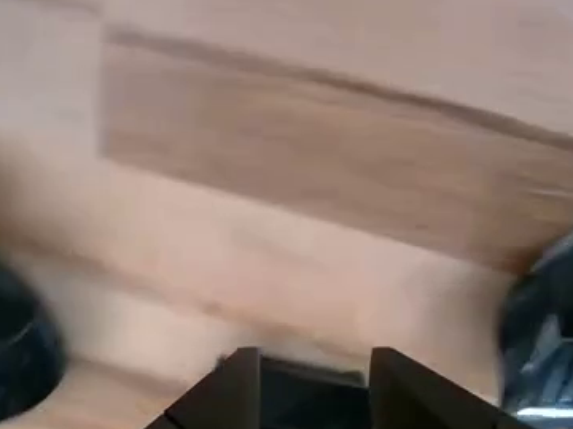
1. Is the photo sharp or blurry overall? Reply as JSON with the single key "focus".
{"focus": "blurry"}
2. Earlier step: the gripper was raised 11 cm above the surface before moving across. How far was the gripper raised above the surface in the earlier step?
It was raised 11 cm above the surface.
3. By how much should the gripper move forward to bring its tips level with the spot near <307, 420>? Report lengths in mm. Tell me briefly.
The spot near <307, 420>: 73 mm.
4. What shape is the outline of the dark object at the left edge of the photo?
Its visible outline is rounded.
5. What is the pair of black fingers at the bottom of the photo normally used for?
They are normally used for gripping and holding objects.
